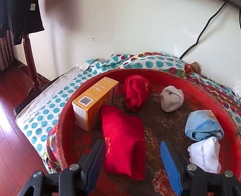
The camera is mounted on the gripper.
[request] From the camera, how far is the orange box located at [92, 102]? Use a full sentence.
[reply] From where the picture was taken, the orange box located at [92, 102] is about 18.8 cm away.
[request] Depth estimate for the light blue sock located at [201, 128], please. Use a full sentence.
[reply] The light blue sock located at [201, 128] has a depth from the camera of 17.4 cm.
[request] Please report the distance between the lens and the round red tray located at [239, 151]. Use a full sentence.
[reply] From where the picture was taken, the round red tray located at [239, 151] is about 14.9 cm away.
